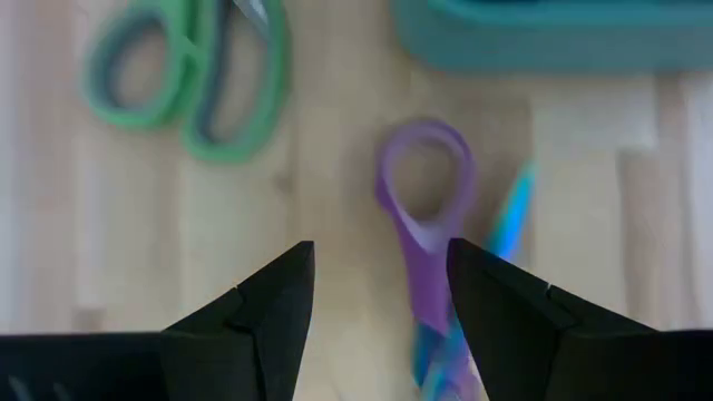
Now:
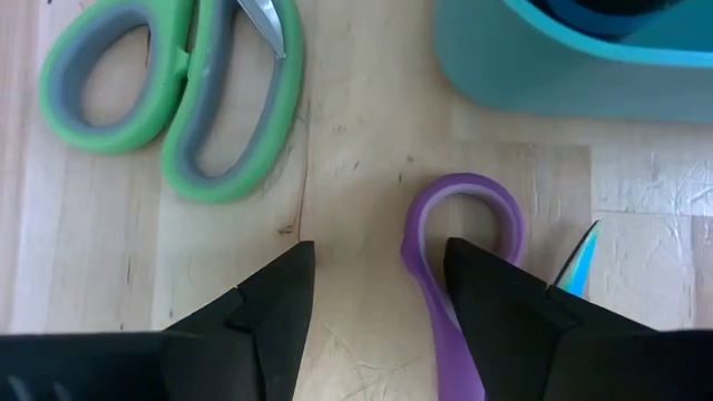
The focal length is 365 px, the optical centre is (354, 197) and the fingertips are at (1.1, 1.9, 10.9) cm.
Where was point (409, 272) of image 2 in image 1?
[382, 209]
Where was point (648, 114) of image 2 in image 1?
[560, 67]
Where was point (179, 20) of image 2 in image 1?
[184, 16]
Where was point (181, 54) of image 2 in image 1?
[187, 42]
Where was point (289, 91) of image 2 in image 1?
[277, 65]
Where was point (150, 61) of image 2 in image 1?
[166, 49]
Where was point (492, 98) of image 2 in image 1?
[439, 62]
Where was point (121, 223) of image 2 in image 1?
[154, 183]
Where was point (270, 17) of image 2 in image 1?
[257, 9]
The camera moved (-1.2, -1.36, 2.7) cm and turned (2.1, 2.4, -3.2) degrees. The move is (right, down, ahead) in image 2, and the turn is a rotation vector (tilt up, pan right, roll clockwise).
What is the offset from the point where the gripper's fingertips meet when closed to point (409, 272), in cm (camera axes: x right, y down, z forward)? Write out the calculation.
Match in image 1: (382, 209)
Lens distortion: small
Without the rotation = (382, 209) rotated by (-2.1, -2.4, 3.2) degrees = (366, 223)
Shift in y = 223 - 272 = -49 px
Pixels from centre = 223 - 197 = 26 px
Depth = (focal length × move down - pixels from centre × move ahead) / shift = (365 × (-1.36) - 26 × 2.7) / (-49) = (-496.4 - 70.2) / (-49) = -566.6 / (-49) = 11.6 cm
Right of the camera = (x - centre x) × depth / focal length = (409 - 354) × 11.6 / 365 = 1.7 cm
Down from the camera = (y - centre y) × depth / focal length = (272 - 197) × 11.6 / 365 = 2.4 cm
From the fingertips = (right, down, depth) - fingertips = (1.7, 2.4, 11.6) - (1.1, 1.9, 10.9) = (0.6, 0.5, 0.7) cm
Between the fingers? yes
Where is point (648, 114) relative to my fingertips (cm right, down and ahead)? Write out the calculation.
Match in image 1: (560, 67)
Lens distortion: small
Without the rotation = (560, 67) rotated by (-2.1, -2.4, 3.2) degrees = (544, 95)
Shift in x = 544 - 648 = -104 px
Pixels from centre = 544 - 354 = 190 px
Depth = (focal length × move right - pixels from centre × move ahead) / shift = (365 × (-1.2) - 190 × 2.7) / (-104) = (-438 - 513) / (-104) = -951 / (-104) = 9.1 cm
Right of the camera = (x - centre x) × depth / focal length = (648 - 354) × 9.1 / 365 = 7.3 cm
Down from the camera = (y - centre y) × depth / focal length = (114 - 197) × 9.1 / 365 = -2.1 cm
From the fingertips = (right, down, depth) - fingertips = (7.3, -2.1, 9.1) - (1.1, 1.9, 10.9) = (6.2, -4.0, -1.8) cm
Between the fingers? no
